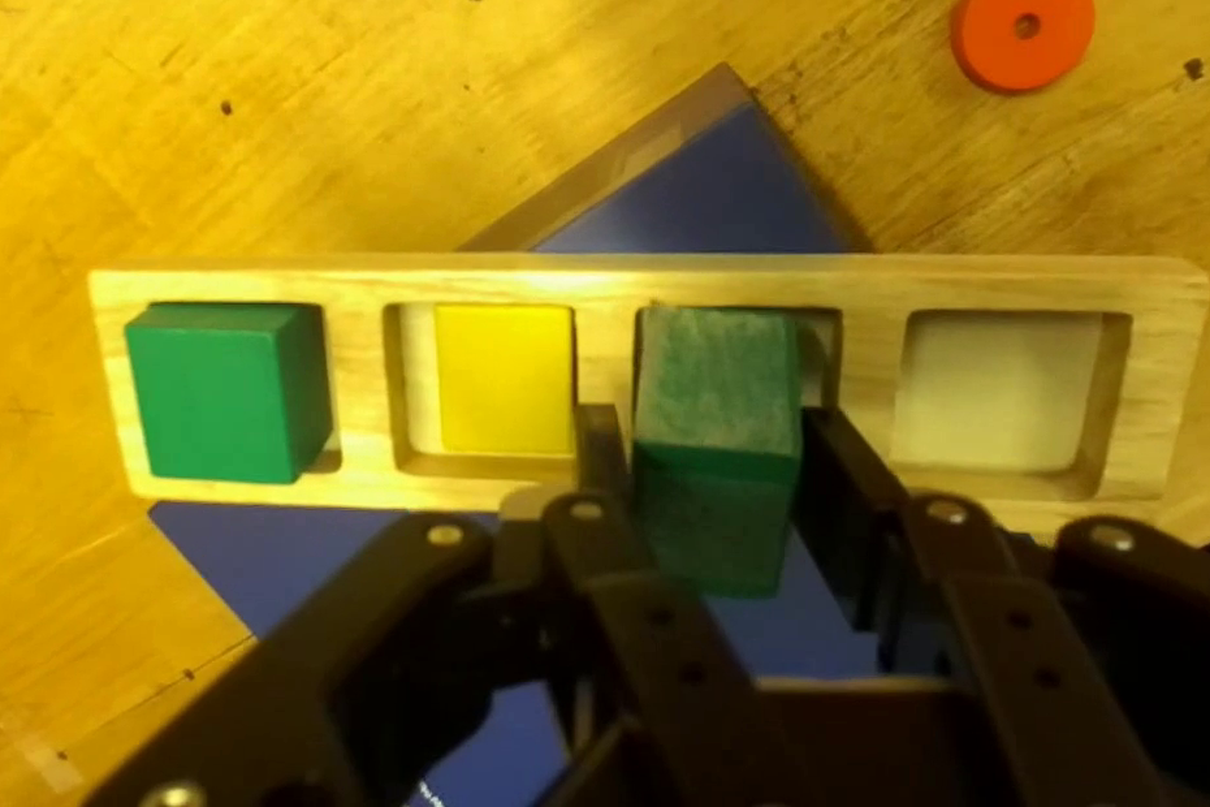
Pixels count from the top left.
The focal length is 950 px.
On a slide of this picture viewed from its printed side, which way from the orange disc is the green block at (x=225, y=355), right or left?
left

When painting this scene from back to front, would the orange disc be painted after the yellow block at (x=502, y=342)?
no

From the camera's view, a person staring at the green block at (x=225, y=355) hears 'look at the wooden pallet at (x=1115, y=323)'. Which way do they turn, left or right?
right

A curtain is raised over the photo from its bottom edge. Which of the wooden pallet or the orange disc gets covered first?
the wooden pallet

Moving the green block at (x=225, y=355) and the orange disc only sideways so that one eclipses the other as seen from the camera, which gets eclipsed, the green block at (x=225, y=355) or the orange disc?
the orange disc

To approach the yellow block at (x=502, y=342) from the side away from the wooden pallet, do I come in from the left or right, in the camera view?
left

